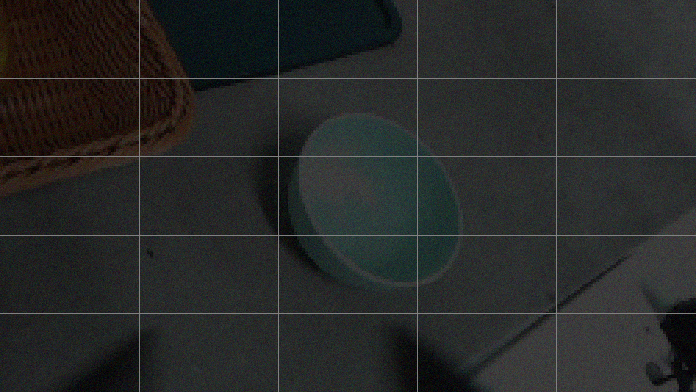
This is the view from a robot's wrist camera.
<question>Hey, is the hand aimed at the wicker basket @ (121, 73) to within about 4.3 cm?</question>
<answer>no</answer>
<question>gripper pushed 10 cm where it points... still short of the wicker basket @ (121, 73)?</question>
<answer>yes</answer>
